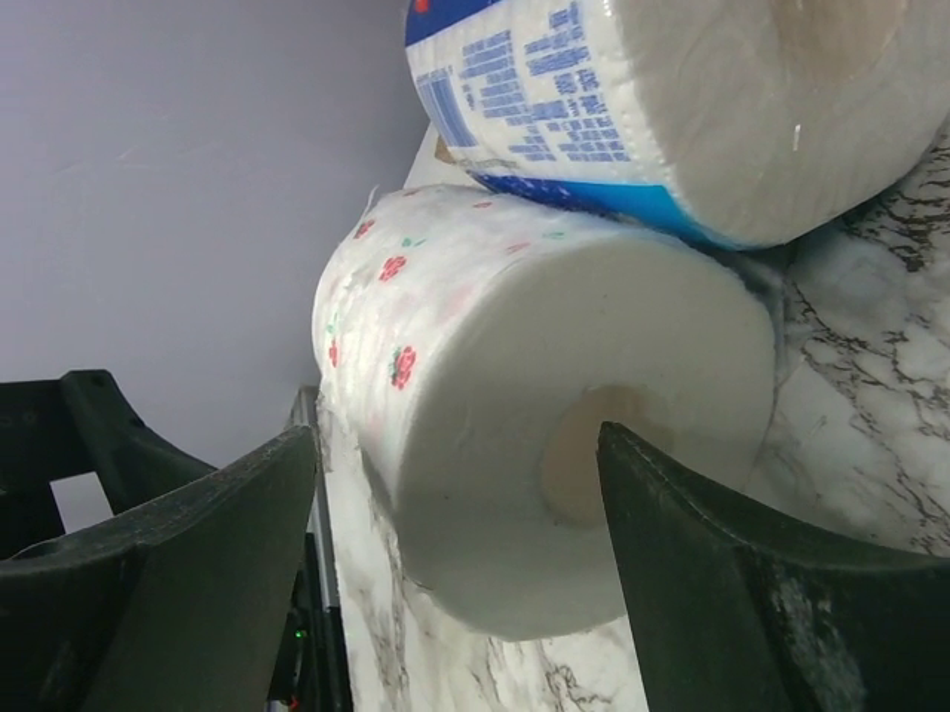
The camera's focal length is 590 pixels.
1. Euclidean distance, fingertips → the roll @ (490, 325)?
Close to 4.2 centimeters.
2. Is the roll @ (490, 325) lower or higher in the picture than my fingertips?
In the picture, the roll @ (490, 325) appears higher than the fingertips.
